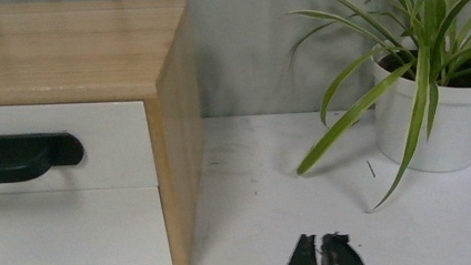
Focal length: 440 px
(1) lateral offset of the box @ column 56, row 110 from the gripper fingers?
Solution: 16.0 centimetres to the left
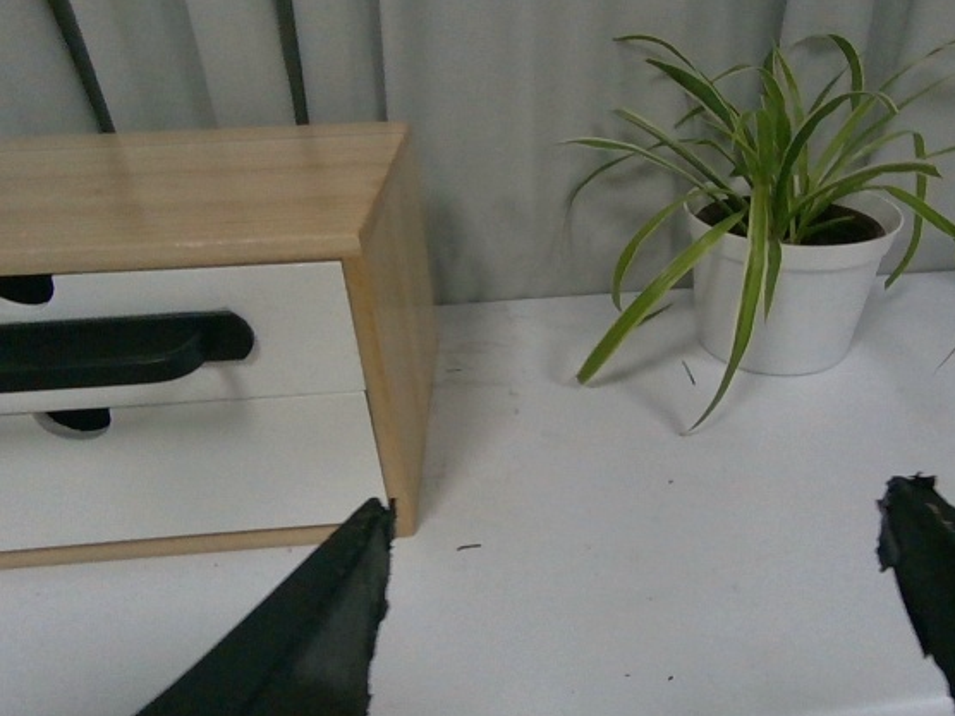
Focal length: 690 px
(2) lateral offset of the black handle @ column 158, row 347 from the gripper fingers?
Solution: 19.9 centimetres to the left
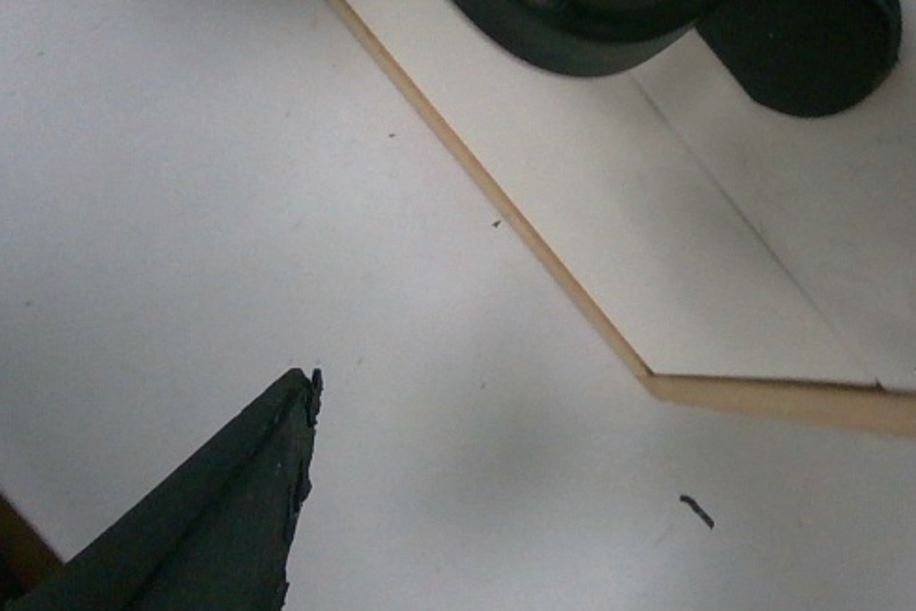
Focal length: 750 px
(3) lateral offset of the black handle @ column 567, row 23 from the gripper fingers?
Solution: 0.4 centimetres to the left
